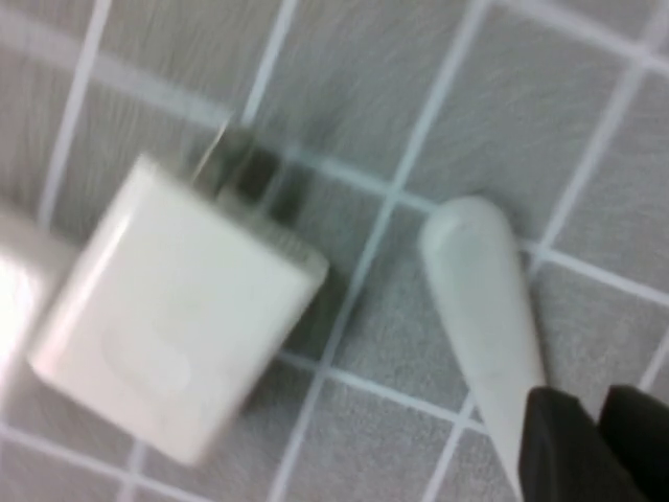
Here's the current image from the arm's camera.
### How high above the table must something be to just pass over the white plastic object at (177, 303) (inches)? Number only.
1.1

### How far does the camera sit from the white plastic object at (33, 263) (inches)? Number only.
5.5

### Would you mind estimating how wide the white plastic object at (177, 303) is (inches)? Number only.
1.8

